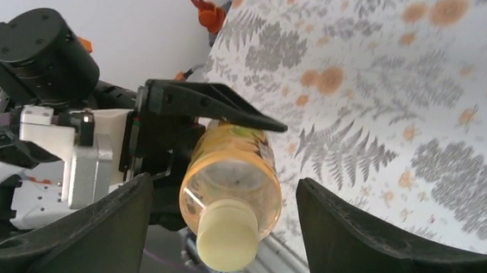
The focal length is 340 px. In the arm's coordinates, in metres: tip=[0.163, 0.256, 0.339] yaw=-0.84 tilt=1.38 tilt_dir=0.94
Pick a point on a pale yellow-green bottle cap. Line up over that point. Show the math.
Pale yellow-green bottle cap: pixel (226, 235)
Going straight down, the gripper lands at: (458, 244)
Offset right in the image ~ -0.014 m
Offset up in the image ~ -0.020 m (measured in the arm's xy plane; from this camera angle, the point appears above the landing spot)
Image right, in the arm's axes = (cos(yaw), sin(yaw)) = (cos(-0.84), sin(-0.84)) = (0.667, -0.745)
Image up, in the arm's axes = (-sin(yaw), cos(yaw)) = (0.745, 0.667)
Move = offset right * image right + offset up * image up = -0.014 * (0.667, -0.745) + (-0.020) * (0.745, 0.667) = (-0.024, -0.003) m
Goal = tip + move = (0.163, 0.256) + (-0.024, -0.003) = (0.139, 0.253) m
Length of the move = sqrt((-0.024)**2 + (-0.003)**2) = 0.024 m
Lined up already (within 0.02 m)? 0.024 >= 0.02, so no
